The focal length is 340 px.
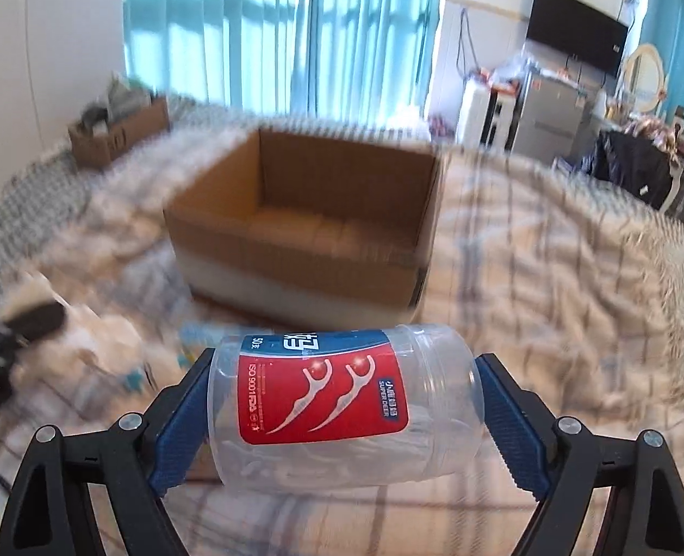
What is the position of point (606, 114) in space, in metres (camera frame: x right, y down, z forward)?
(1.692, -1.023, 1.452)

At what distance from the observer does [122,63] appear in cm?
65.7

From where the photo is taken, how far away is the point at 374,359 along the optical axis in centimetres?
10.1

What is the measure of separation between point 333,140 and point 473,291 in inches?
8.96

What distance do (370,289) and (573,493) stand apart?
19.9 centimetres

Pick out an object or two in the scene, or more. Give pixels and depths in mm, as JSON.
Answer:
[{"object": "box", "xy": [314, 245], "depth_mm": 227}]

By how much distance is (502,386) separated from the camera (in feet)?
0.287

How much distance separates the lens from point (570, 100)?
4.651 feet

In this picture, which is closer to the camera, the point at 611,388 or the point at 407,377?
the point at 407,377

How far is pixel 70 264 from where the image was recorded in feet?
0.990

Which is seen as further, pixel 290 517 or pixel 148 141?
pixel 148 141

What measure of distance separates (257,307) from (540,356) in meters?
0.258

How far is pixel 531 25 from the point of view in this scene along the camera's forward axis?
4.580ft

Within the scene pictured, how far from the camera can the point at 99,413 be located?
0.725 ft

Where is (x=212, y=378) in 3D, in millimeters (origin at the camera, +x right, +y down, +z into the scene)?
(-39, 31, 93)

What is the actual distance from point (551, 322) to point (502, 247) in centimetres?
11.0

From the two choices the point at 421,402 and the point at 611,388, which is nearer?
the point at 421,402

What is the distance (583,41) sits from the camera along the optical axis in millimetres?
1320
